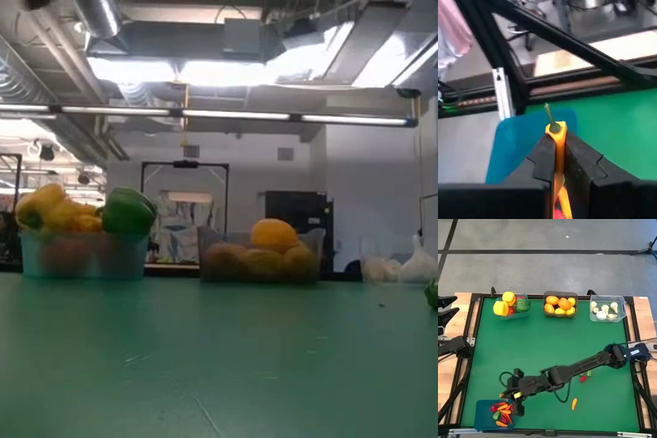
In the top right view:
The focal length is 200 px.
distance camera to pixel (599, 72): 16 inches.
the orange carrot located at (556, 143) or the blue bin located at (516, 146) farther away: The blue bin.
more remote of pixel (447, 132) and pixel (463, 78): Pixel (463, 78).
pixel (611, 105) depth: 14 inches.
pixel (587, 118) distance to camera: 14 inches.
